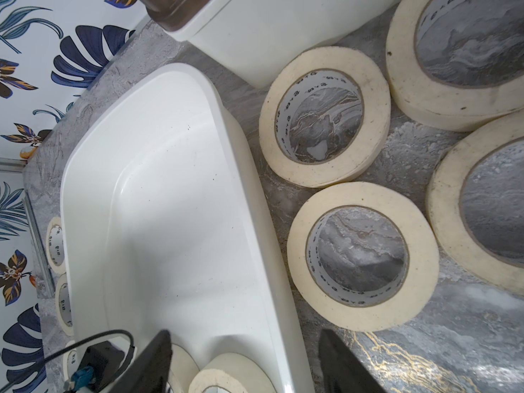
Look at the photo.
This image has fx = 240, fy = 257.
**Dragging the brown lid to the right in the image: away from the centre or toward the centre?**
toward the centre

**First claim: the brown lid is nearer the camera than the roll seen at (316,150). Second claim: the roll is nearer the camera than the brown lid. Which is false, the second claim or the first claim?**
the second claim

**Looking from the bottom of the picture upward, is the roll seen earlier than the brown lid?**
yes

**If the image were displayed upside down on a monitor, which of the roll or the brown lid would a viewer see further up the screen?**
the roll

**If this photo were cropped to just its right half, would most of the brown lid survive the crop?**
no

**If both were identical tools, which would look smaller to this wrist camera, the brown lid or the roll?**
the roll

